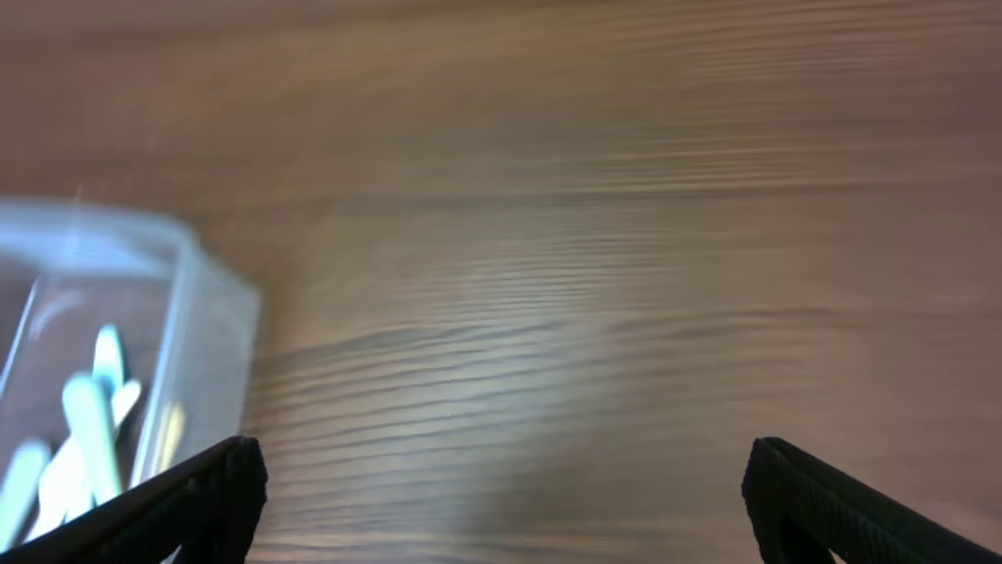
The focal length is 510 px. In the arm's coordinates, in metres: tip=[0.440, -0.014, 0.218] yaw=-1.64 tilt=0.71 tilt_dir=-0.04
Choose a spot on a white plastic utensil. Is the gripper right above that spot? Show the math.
White plastic utensil: pixel (33, 453)
Going straight down, the gripper lands at: (505, 439)
Error right in the picture ≈ -0.302 m
Error up in the picture ≈ -0.012 m
Picture right, in the arm's axes = (cos(yaw), sin(yaw)) = (cos(-1.64), sin(-1.64)) = (-0.069, -0.998)
Picture up, in the arm's axes = (-sin(yaw), cos(yaw)) = (0.998, -0.069)
Move = error right × picture right + error up × picture up = -0.302 × (-0.069, -0.998) + (-0.012) × (0.998, -0.069) = (0.009, 0.302) m
Goal = tip + move = (0.440, -0.014) + (0.009, 0.302) = (0.449, 0.288) m
Distance to move = √(0.009² + 0.302²) = 0.302 m
Lined up (within 0.02 m)? 0.302 ≥ 0.02, so no
